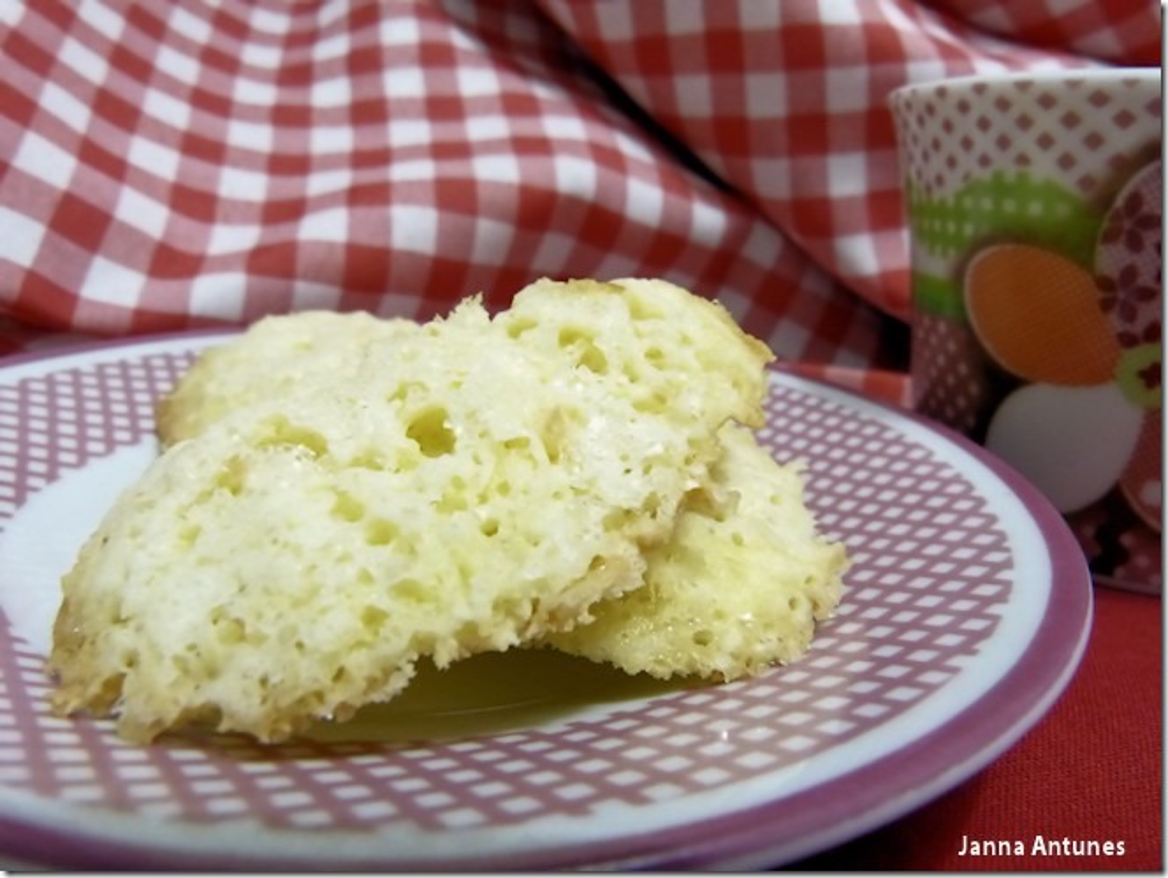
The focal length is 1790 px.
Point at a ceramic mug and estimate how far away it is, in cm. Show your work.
Location: (1045, 287)
Edges: (1003, 76), (1105, 583)
Size in pixels = √((1105 − 1003)² + (583 − 76)²) = 517 px
Physical size ≈ 8.9 cm
Depth = focal length × physical size ÷ size in pixels = 1790 × 8.9 ÷ 517 = 30.8 cm
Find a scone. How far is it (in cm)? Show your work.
Location: (393, 523)
Edges: (55, 665), (767, 354)
Size in pixels = √((767 − 55)² + (665 − 354)²) = 777 px
Physical size ≈ 10.2 cm
Depth = focal length × physical size ÷ size in pixels = 1790 × 10.2 ÷ 777 = 23.5 cm
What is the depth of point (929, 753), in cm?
21.7
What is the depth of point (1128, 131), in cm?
29.5
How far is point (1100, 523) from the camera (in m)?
0.31
